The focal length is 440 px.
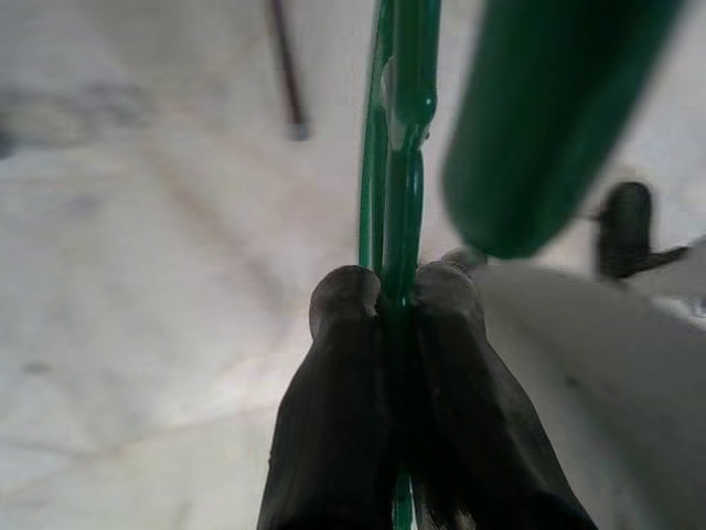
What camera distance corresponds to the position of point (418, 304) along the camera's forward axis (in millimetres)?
78

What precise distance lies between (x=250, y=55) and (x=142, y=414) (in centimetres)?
54.8

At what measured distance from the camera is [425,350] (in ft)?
0.229

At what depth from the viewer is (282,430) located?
6.3cm

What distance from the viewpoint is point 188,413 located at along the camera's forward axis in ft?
2.220

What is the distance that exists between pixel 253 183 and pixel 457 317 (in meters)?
0.556

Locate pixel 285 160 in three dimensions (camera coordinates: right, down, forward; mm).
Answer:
(-93, -141, 583)

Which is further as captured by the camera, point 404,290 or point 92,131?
point 92,131

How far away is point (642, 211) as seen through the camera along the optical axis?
1.980 feet

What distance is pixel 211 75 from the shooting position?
0.561 meters

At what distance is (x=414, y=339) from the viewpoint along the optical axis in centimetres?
7.6

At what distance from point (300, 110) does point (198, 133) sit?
0.463 feet

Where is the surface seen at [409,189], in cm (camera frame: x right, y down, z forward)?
(1.0, -1.4, 8.0)

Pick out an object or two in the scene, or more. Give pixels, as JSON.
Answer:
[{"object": "green wire hanger", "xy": [397, 166]}]

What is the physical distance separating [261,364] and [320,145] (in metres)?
0.324

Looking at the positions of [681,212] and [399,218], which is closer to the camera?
[399,218]

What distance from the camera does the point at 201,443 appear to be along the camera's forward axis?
0.687m

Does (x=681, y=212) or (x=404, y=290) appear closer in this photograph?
(x=404, y=290)
